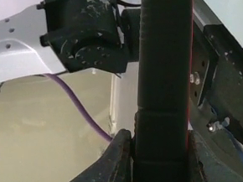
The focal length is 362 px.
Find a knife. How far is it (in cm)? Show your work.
Location: (163, 42)
Edges: (138, 91), (189, 93)
Size in pixels = sqrt((189 - 138)^2 + (93 - 91)^2) = 51 px
Actual size: about 1.6 cm
Depth = focal length * actual size / size in pixels = 362 * 1.6 / 51 = 11.4 cm
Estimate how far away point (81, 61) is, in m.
0.380
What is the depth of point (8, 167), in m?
1.074
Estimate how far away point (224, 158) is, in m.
0.357
